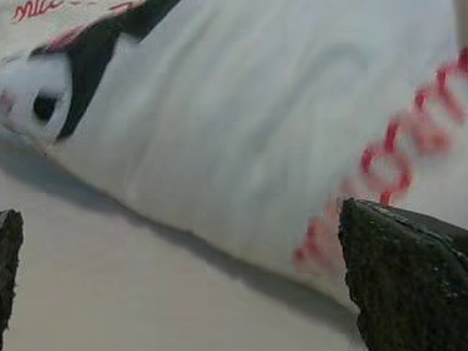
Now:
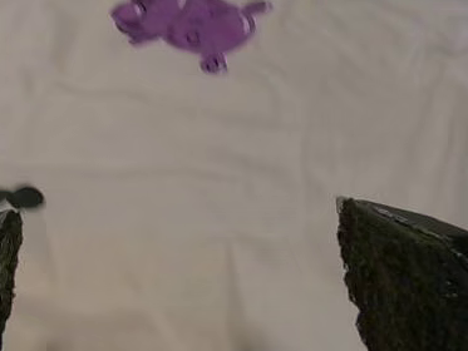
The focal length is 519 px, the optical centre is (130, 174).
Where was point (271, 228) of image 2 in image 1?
out of view
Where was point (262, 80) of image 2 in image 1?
hidden
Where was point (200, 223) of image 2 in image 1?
hidden
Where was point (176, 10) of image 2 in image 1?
hidden
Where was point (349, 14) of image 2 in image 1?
out of view
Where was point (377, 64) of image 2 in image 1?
out of view
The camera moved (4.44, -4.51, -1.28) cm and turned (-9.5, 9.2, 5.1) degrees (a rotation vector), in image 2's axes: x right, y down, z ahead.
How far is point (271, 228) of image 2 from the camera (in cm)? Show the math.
In image 1: out of view, so can't triangulate
Estimated depth ≈ 25.7 cm
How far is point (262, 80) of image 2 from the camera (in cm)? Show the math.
In image 1: hidden, so can't triangulate
Estimated depth ≈ 33.5 cm
